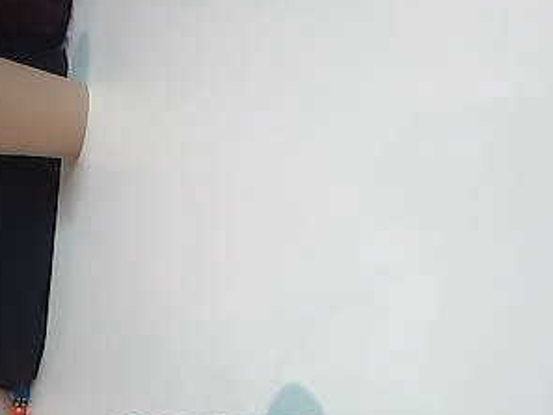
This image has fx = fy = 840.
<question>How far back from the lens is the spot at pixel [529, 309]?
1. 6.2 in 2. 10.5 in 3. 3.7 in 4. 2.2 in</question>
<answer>1</answer>
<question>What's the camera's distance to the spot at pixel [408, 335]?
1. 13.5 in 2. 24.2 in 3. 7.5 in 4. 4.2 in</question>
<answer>3</answer>
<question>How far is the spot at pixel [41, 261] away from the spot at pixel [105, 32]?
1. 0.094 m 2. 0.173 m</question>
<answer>2</answer>
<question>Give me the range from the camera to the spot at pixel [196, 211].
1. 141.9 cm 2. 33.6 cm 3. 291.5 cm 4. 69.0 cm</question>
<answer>2</answer>
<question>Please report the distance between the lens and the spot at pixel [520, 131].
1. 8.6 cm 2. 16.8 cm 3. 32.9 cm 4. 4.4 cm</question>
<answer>2</answer>
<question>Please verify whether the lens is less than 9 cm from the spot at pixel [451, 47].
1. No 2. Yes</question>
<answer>1</answer>
